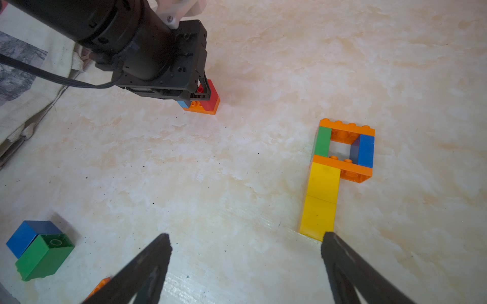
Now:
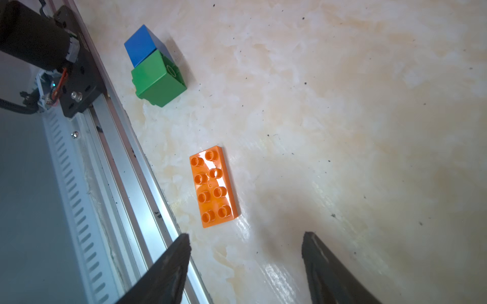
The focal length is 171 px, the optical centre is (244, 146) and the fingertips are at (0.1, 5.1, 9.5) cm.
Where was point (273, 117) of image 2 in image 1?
[140, 234]
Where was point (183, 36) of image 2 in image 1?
[65, 207]
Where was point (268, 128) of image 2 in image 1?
[138, 243]
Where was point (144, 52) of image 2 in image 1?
[26, 243]
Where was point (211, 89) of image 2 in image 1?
[94, 236]
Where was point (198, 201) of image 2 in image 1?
out of view
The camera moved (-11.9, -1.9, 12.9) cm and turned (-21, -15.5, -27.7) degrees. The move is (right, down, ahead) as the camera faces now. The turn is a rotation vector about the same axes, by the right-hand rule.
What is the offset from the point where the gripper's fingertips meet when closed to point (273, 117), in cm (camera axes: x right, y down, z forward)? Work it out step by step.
Same point in image 1: (140, 234)
Lens distortion: small
Corrected for the turn = (140, 234) rotated by (21, 15.5, 27.7) degrees = (189, 124)
Shift in x = 189 - 273 = -84 px
Pixels from centre = 189 - 244 = -55 px
Depth = (focal length * move right - pixels from centre * move ahead) / shift = (171 * (-11.9) - (-55) * 12.9) / (-84) = (-2034.9 - (-709.5)) / (-84) = -1325.4 / (-84) = 15.8 cm
Right of the camera ≈ 2.6 cm
Down from the camera ≈ -2.5 cm
From the fingertips = (right, down, depth) - fingertips = (2.6, -2.5, 15.8) - (0.1, 5.1, 9.5) = (2.5, -7.6, 6.3) cm
If I closed now, would that point be between the fingertips? no
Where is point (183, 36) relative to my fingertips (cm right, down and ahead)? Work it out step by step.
Same point in image 1: (65, 207)
Lens distortion: small, but non-square pixels can throw off triangulation
Depth by eye ≈ 21.1 cm
Right of the camera ≈ -7.6 cm
Down from the camera ≈ -12.8 cm
From the fingertips = (right, down, depth) - fingertips = (-7.6, -12.8, 21.1) - (0.1, 5.1, 9.5) = (-7.7, -17.9, 11.6) cm
If I closed now, would that point be between the fingertips? no
